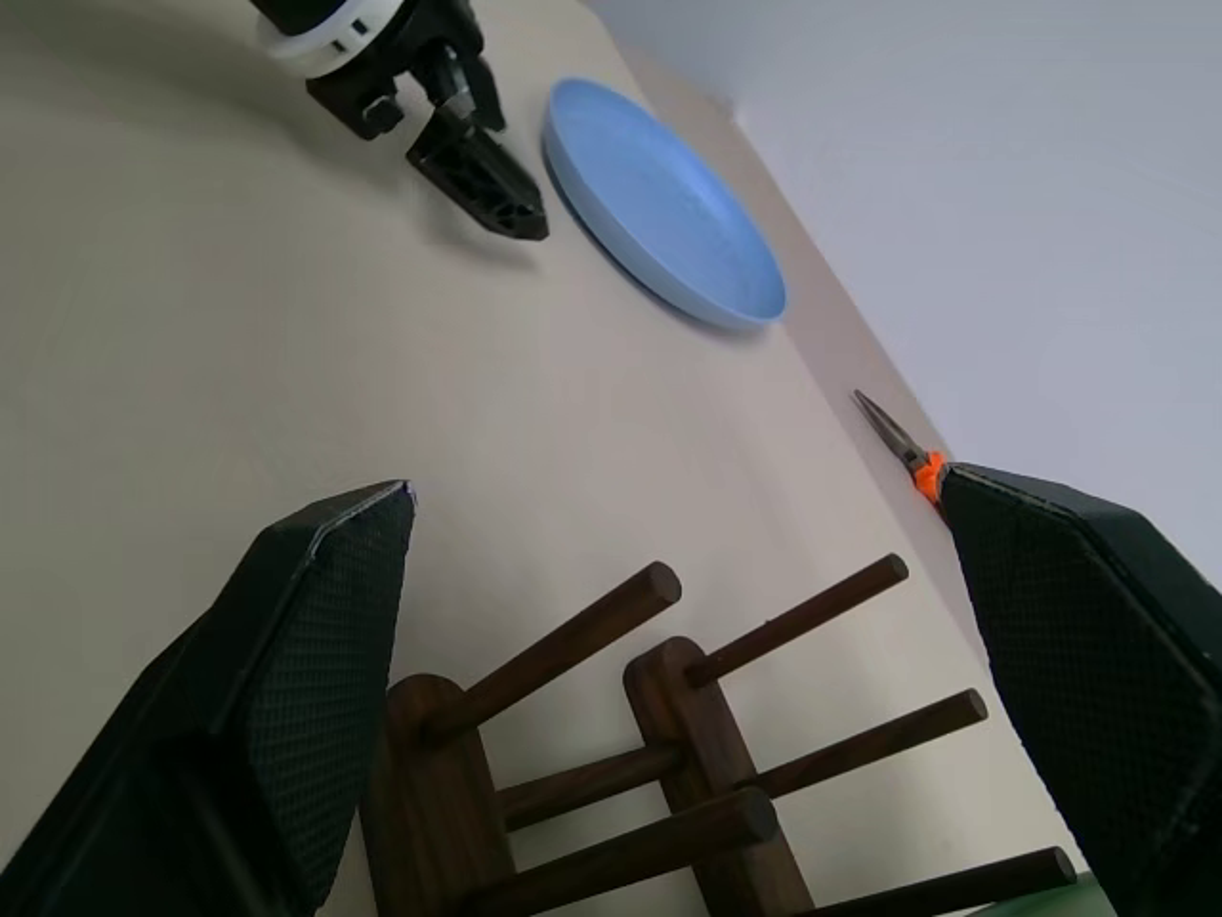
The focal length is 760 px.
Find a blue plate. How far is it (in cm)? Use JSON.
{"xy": [652, 201], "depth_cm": 48.1}
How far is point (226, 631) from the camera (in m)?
0.064
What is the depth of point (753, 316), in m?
0.462
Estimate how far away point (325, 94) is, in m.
0.257
